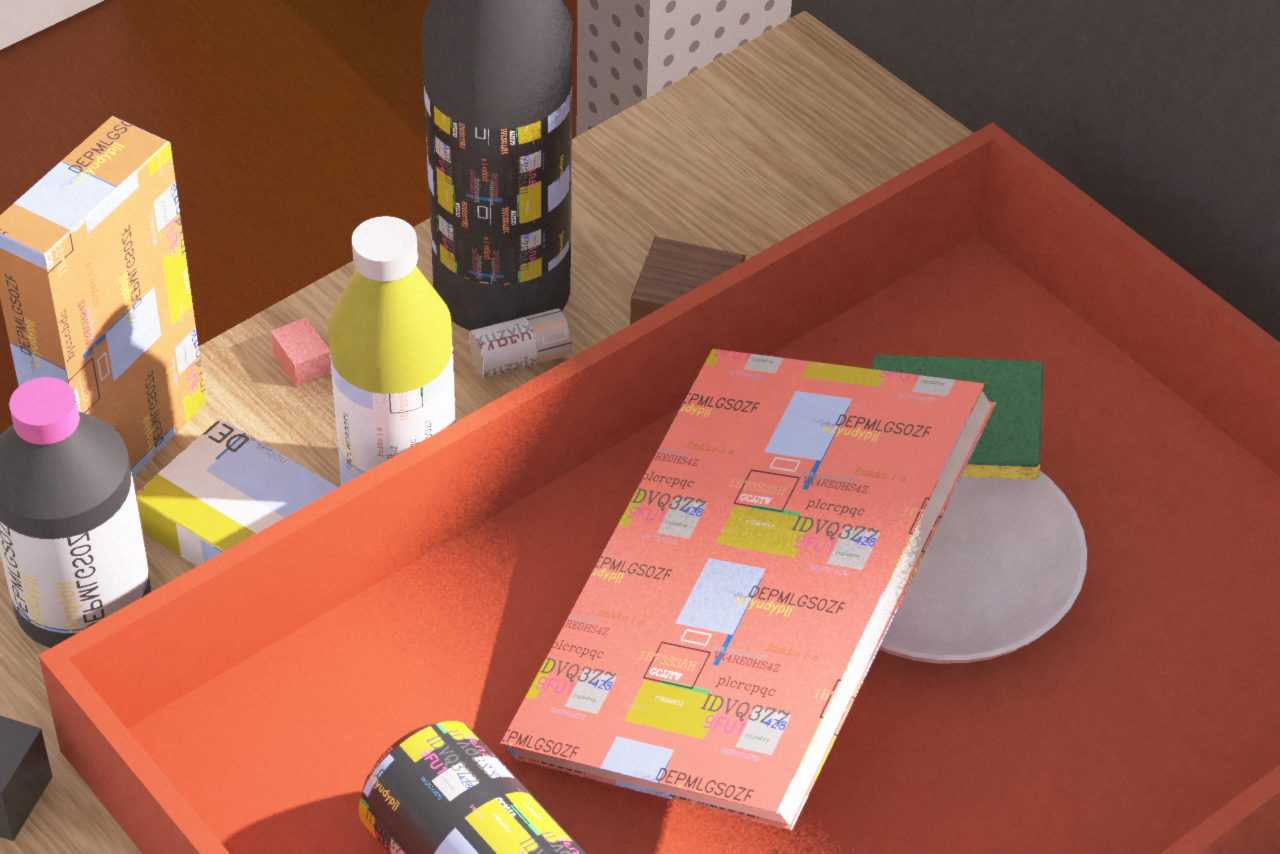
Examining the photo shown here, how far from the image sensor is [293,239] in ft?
8.799

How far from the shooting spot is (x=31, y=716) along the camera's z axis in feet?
4.326

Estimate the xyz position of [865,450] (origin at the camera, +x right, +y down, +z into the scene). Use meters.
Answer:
(0.107, 0.011, 1.300)

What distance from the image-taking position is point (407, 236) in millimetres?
1281

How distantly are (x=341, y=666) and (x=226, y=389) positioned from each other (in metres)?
0.200

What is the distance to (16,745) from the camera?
126.0 cm

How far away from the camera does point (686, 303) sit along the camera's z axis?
4.628ft

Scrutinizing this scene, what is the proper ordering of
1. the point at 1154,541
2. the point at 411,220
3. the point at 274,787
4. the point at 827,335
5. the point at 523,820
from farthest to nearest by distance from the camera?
the point at 411,220, the point at 827,335, the point at 1154,541, the point at 274,787, the point at 523,820

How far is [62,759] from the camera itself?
1.302 metres

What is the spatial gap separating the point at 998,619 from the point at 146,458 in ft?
1.461

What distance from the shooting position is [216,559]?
129.0 cm

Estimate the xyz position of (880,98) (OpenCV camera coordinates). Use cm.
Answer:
(14.3, -19.6, 163.5)

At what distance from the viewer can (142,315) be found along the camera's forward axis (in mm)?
1363

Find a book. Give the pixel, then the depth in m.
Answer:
[751,583], 1.282 m

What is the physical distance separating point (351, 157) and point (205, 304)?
0.245 meters

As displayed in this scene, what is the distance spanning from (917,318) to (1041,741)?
11.26 inches

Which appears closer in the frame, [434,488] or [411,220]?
[434,488]
